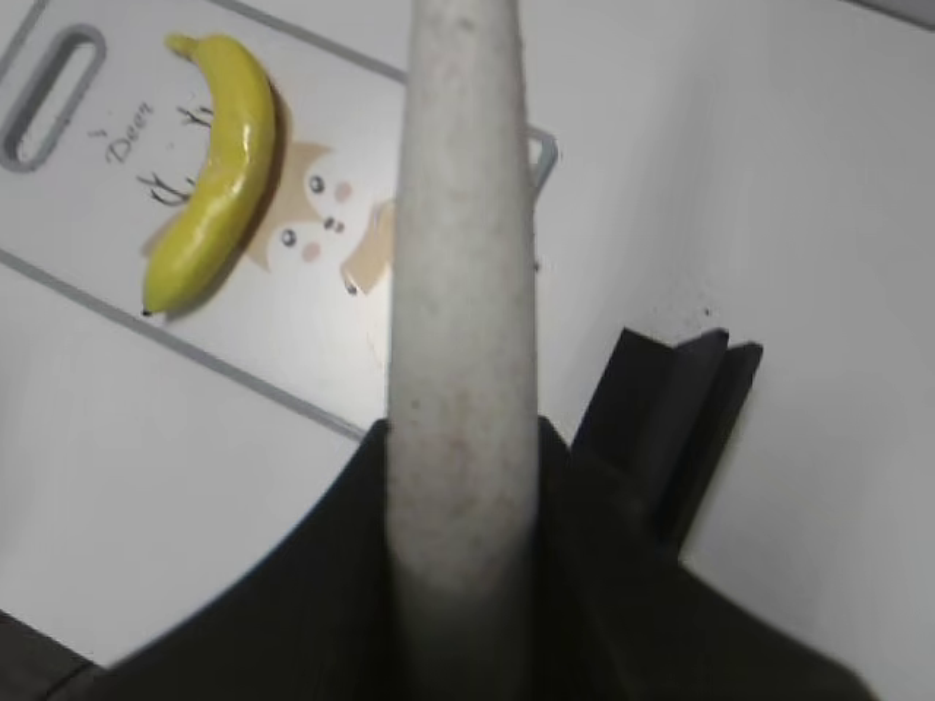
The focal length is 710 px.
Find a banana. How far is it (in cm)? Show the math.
Position in the image: (212, 177)
Opposite edges: (205, 299), (229, 37)
Size in the image = sqrt((229 - 205)**2 + (299 - 37)**2) = 263 px
Real size ~ 16.2 cm
Distance = focal length * real size / size in the image = 710 * 16.2 / 263 = 43.7 cm
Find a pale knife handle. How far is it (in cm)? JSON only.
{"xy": [456, 221], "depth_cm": 8.0}
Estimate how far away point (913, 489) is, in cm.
39.8
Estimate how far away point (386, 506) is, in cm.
8.8
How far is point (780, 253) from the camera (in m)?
0.419
